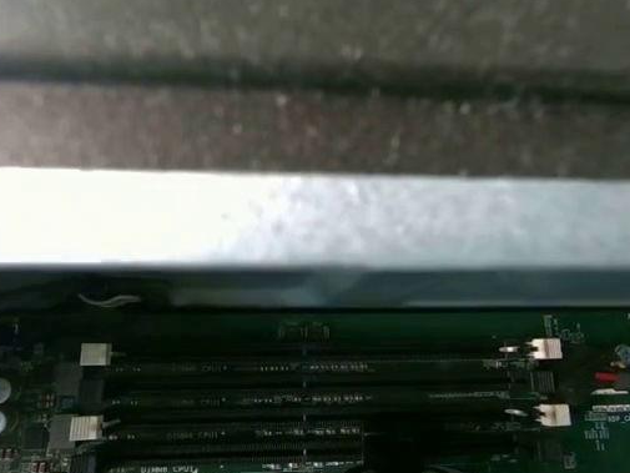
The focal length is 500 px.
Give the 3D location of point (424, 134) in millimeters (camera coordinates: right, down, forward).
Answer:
(6, -6, 28)

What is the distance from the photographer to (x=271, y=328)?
0.558 ft

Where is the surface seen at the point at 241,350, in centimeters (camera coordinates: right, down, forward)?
(-2.4, 3.8, 16.5)

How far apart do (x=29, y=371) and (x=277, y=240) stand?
166mm

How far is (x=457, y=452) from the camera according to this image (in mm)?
163

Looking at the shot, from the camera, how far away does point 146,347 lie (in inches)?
6.47

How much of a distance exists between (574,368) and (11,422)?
185 mm

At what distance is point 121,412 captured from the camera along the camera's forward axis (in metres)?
0.156

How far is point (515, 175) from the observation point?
0.093 ft

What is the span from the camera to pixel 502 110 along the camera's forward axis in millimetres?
29

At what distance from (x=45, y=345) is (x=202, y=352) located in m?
0.051

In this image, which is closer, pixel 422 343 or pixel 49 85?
pixel 49 85

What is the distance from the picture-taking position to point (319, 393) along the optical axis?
0.163 m

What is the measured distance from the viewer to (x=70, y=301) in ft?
0.536

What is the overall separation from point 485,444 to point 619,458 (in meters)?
0.051

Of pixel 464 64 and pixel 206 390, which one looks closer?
pixel 464 64

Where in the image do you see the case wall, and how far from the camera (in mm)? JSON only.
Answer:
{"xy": [321, 214], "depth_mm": 27}
